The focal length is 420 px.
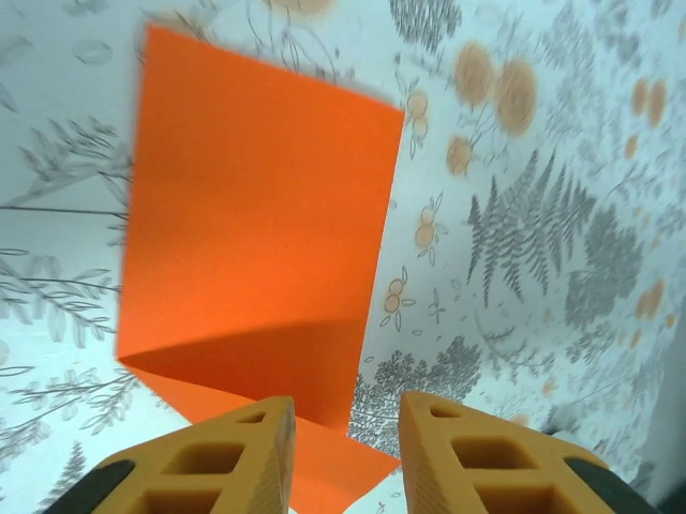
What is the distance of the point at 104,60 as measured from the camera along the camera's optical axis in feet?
0.38

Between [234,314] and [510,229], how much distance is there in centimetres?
17.9

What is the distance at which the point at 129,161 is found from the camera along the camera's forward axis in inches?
4.84

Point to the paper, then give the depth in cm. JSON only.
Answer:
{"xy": [258, 237], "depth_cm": 14.9}

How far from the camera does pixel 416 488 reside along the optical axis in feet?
0.25

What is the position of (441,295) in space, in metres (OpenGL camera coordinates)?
(0.055, -0.020, -0.225)

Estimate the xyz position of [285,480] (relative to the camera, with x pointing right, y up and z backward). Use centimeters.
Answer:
(-1.0, -4.4, -8.2)

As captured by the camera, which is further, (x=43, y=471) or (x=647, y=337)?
(x=647, y=337)

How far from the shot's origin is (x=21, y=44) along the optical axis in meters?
0.10

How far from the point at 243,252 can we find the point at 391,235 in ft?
0.24

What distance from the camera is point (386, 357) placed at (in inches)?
8.20

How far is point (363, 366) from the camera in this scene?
20.0cm

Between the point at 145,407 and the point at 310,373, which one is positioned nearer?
the point at 145,407

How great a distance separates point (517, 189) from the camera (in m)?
0.25

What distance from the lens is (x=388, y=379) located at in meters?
0.21

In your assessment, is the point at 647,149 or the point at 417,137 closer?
the point at 417,137

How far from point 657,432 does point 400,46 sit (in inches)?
26.54
